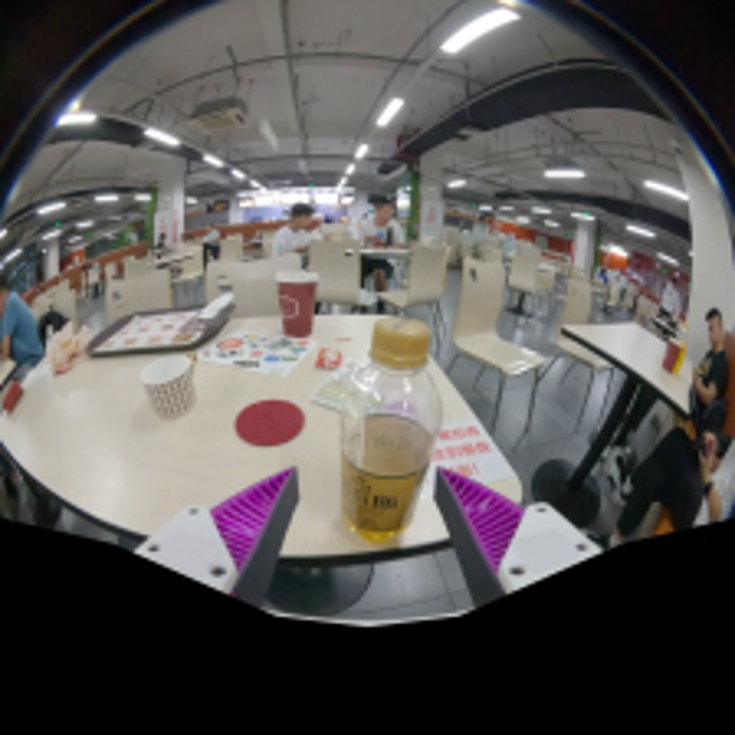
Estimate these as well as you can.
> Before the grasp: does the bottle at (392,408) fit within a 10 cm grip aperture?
Yes
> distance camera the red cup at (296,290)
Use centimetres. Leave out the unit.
53.3
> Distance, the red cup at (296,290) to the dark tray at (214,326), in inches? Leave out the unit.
8.2
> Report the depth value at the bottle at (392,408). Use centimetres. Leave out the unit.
14.5
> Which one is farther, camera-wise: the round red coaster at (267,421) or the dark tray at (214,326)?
dark tray
